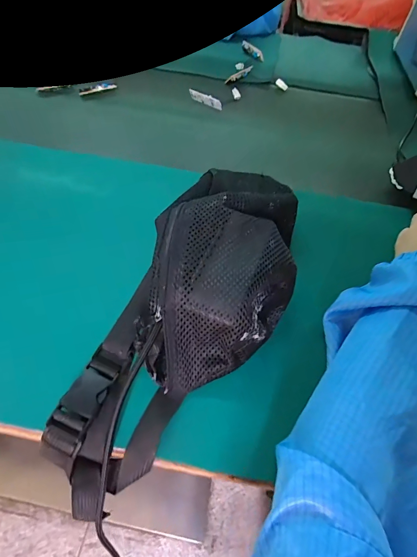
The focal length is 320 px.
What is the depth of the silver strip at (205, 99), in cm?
57.6
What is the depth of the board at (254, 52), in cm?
70.2
